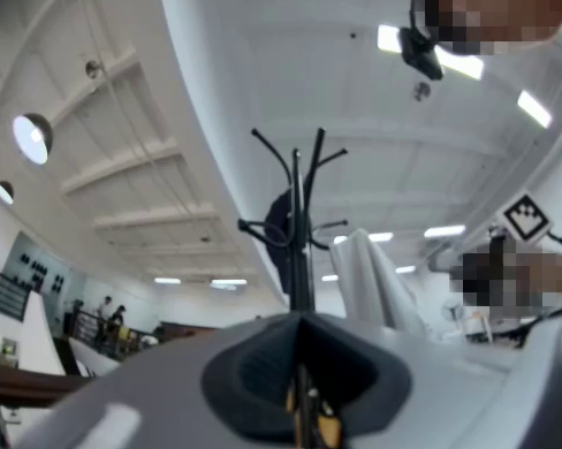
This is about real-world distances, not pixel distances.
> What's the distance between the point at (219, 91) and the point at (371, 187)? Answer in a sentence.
The point at (219, 91) and the point at (371, 187) are 3.16 m apart.
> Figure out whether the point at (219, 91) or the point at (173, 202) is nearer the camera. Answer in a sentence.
Out of the point at (173, 202) and the point at (219, 91), closest to the camera is the point at (219, 91).
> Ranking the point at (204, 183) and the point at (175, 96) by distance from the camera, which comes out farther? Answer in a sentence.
Seen from the camera, of the point at (204, 183) and the point at (175, 96) the further one is the point at (204, 183).
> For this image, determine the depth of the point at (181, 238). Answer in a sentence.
Seen from the camera, the point at (181, 238) lies at a depth of 4.42 m.
